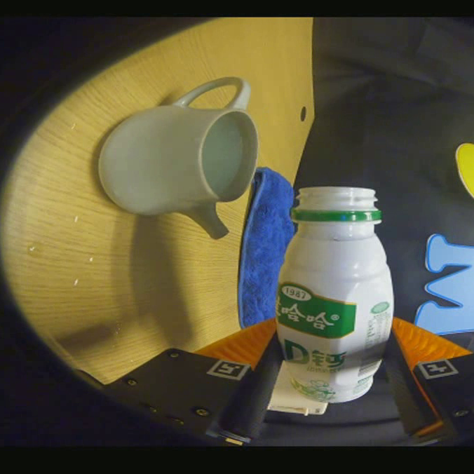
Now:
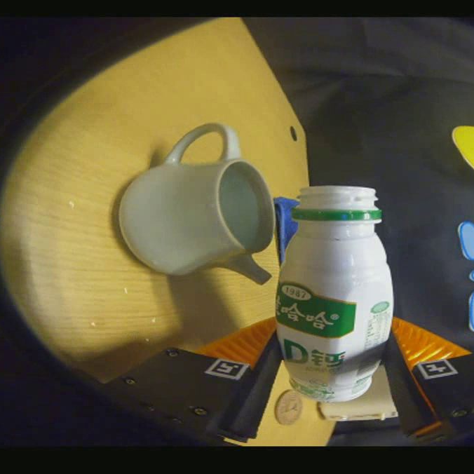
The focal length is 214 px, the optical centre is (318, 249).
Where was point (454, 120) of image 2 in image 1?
[465, 136]
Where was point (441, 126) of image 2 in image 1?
[450, 139]
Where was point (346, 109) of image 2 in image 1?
[361, 103]
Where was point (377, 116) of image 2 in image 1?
[390, 117]
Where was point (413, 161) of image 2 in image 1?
[410, 167]
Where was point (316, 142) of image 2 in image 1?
[321, 128]
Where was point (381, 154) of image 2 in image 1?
[380, 153]
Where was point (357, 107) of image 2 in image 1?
[373, 104]
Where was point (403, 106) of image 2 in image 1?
[420, 114]
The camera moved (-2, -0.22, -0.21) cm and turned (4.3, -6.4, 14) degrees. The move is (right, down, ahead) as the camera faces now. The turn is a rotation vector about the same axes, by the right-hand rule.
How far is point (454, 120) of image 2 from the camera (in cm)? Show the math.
Same point in image 1: (465, 136)
Lens distortion: too large to triangulate
Depth ≈ 43.2 cm
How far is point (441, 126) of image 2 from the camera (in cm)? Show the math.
Same point in image 1: (450, 139)
Lens distortion: too large to triangulate
Depth ≈ 45.2 cm
